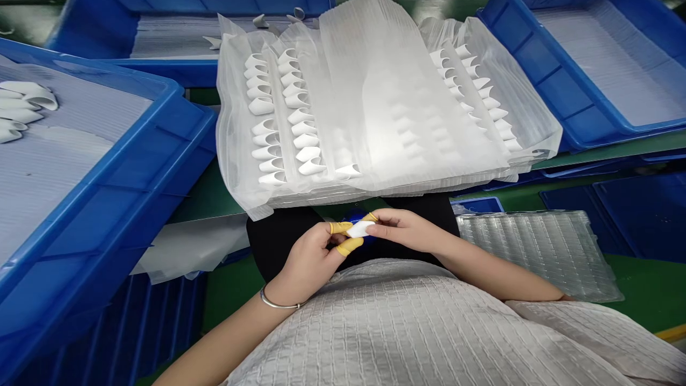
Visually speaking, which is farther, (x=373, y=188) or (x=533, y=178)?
(x=533, y=178)

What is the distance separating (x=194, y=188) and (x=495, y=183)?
1124mm

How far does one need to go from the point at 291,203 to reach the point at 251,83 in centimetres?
26.7

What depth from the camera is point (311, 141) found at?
10.55 inches

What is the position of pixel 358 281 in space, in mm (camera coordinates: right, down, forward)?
(27, 191, 270)

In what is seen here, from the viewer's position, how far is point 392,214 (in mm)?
235

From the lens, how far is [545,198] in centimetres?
105.5

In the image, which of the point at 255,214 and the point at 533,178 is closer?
the point at 255,214

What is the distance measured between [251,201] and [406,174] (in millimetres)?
205

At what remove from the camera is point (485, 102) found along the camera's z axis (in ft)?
0.829

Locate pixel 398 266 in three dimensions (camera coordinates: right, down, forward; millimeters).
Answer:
(107, 188, 311)

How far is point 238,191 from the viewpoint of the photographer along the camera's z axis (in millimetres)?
235

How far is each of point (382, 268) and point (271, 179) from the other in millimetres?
279

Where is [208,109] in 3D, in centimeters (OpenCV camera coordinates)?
(-23.7, -19.7, 34.3)

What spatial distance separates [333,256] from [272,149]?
0.224m

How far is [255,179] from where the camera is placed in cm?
25.6

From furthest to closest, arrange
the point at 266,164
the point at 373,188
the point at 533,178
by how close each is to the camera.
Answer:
the point at 533,178
the point at 266,164
the point at 373,188

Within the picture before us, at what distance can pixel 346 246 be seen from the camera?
0.224 m

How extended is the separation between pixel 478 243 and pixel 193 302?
146.6 centimetres

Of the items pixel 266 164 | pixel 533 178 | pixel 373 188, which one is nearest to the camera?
pixel 373 188

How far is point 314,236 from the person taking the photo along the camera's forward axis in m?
0.210

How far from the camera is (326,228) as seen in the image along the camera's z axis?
0.705 feet
